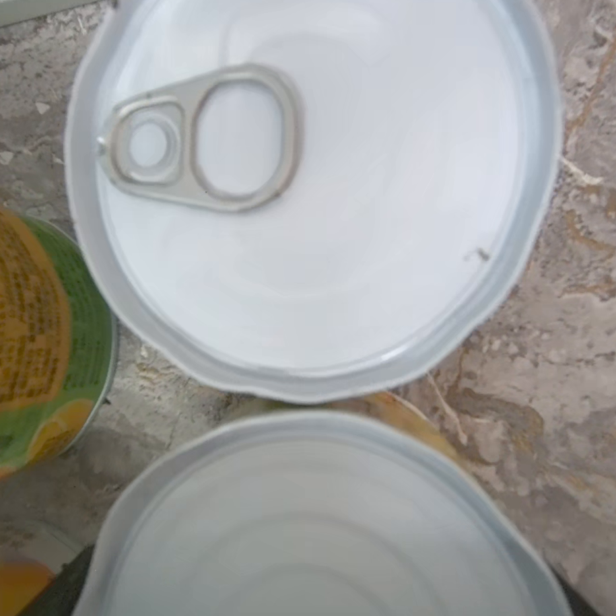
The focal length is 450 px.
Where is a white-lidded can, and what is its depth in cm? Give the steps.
Position in the image: (315, 125)
Opposite edges: (65, 159), (557, 159)
Apparent size = 557 - 65 = 492 px
True size ≈ 7.5 cm
Depth = focal length × true size / apparent size = 450 × 7.5 / 492 = 6.9 cm
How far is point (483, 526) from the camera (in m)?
0.063
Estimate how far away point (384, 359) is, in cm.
6.8
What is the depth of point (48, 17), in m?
0.145
